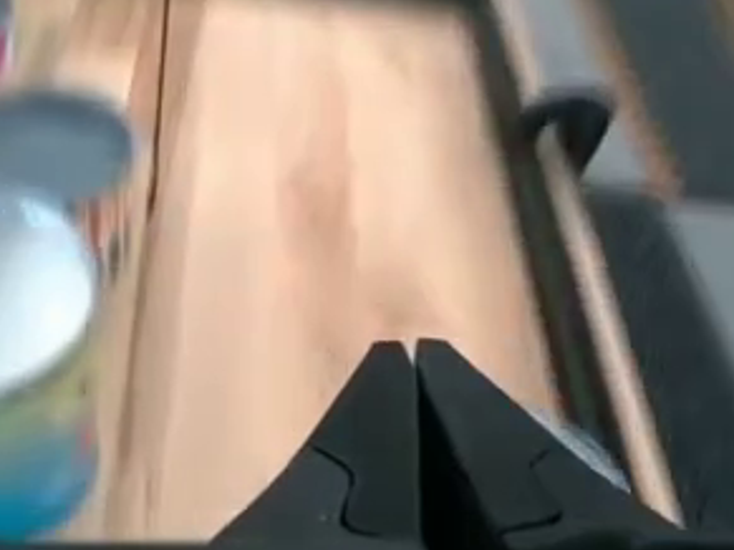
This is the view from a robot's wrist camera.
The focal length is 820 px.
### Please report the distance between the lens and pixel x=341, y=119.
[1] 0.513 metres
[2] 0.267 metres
[1] 0.513 metres

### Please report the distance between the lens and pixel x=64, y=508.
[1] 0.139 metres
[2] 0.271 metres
[2] 0.271 metres

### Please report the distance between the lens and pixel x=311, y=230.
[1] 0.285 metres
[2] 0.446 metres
[2] 0.446 metres

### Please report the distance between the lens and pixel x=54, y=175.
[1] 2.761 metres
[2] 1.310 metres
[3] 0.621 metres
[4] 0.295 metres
[4] 0.295 metres

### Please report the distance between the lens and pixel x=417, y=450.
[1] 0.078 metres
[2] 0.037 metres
[1] 0.078 metres

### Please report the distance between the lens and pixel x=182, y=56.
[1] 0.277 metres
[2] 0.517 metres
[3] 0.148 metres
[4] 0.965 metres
[2] 0.517 metres

